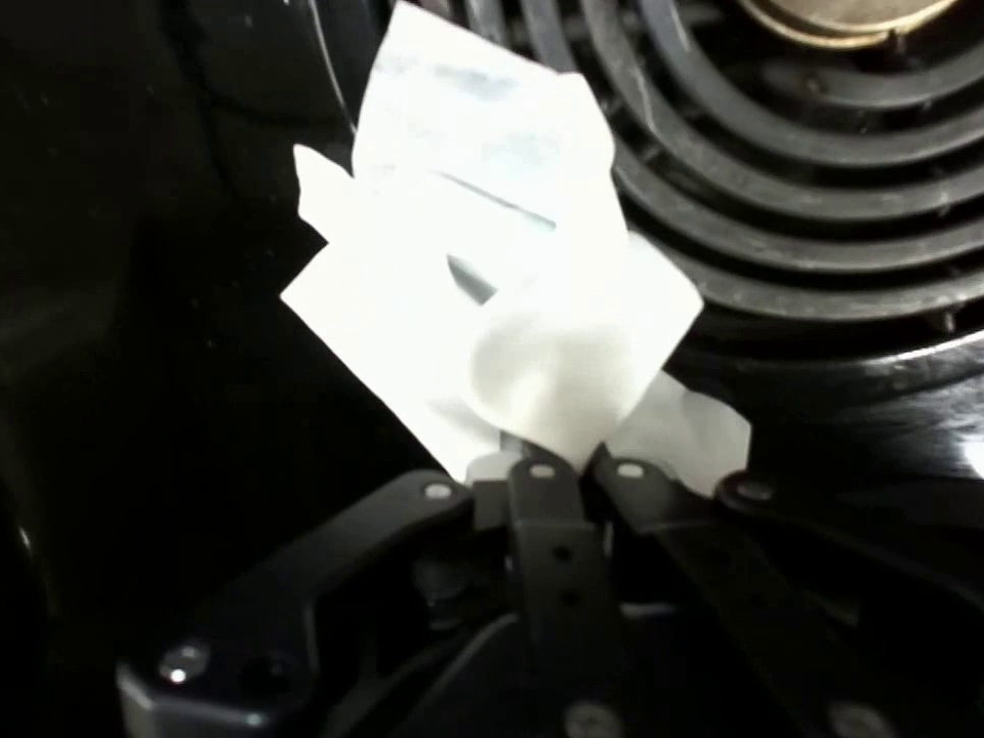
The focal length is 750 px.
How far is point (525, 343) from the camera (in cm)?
14.2
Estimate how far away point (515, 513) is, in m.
0.110
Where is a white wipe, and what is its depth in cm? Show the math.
Location: (478, 186)
Edge pixels: (390, 408), (615, 192)
Apparent size = √((615 − 390)² + (408 − 192)²) = 312 px
True size ≈ 6.1 cm
Distance = focal length × true size / apparent size = 750 × 6.1 / 312 = 14.7 cm
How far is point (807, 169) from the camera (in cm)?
17.1
